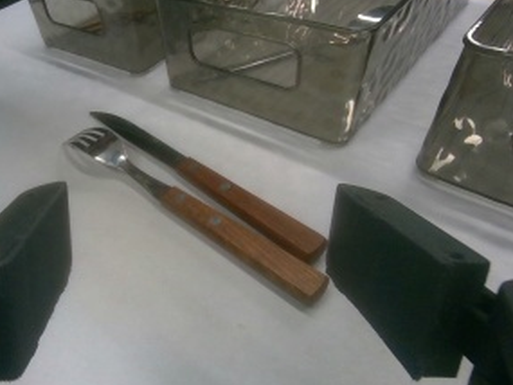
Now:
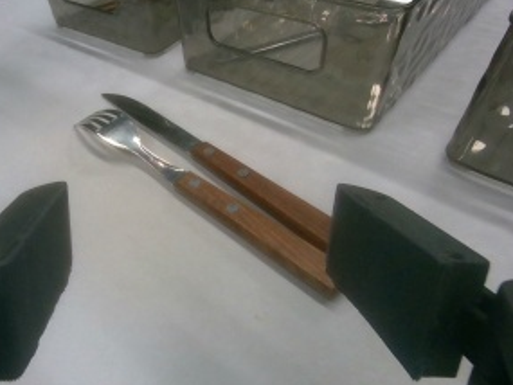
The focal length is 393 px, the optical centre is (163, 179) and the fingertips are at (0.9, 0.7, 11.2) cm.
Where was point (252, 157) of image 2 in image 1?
[234, 171]
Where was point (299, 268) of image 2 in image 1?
[279, 278]
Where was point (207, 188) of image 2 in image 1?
[192, 202]
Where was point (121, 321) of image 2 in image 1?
[110, 332]
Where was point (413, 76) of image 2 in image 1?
[384, 91]
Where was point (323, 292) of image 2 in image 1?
[302, 299]
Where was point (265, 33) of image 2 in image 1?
[246, 51]
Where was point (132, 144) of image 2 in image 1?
[118, 161]
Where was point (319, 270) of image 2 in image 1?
[298, 279]
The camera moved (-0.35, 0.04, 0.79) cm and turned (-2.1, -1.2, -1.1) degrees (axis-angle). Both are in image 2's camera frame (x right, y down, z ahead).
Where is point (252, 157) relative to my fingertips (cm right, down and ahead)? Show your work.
Same point in image 1: (234, 171)
Lens distortion: small
With the camera's turn undone = (234, 171) rotated by (2.1, 1.2, 1.1) degrees = (243, 158)
Shift in x = 243 - 252 = -9 px, too small to triangulate
Depth by eye: about 23.6 cm
Right of the camera = (x - centre x) * depth / focal length = (252 - 163) * 23.6 / 393 = 5.3 cm
Down from the camera = (y - centre y) * depth / focal length = (157 - 179) * 23.6 / 393 = -1.3 cm
From the fingertips = (right, down, depth) - fingertips = (5.3, -1.3, 23.6) - (0.9, 0.7, 11.2) = (4.4, -2.0, 12.4) cm
Is that point where the fingertips would close? no
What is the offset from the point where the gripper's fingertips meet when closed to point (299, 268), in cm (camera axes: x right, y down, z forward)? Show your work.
Same point in image 1: (279, 278)
Lens distortion: small
With the camera's turn undone = (279, 278) rotated by (2.1, 1.2, 1.1) degrees = (285, 266)
Shift in x = 285 - 299 = -14 px
Pixels from centre = 285 - 163 = 122 px
Depth = (focal length * move right - pixels from centre * move ahead) / shift = (393 * (-0.35) - 122 * 0.79) / (-14) = (-137.55 - 96.38) / (-14) = -233.93 / (-14) = 16.7 cm
Right of the camera = (x - centre x) * depth / focal length = (299 - 163) * 16.7 / 393 = 5.8 cm
Down from the camera = (y - centre y) * depth / focal length = (268 - 179) * 16.7 / 393 = 3.8 cm
From the fingertips = (right, down, depth) - fingertips = (5.8, 3.8, 16.7) - (0.9, 0.7, 11.2) = (4.9, 3.1, 5.5) cm
Is that point where the fingertips would close? no
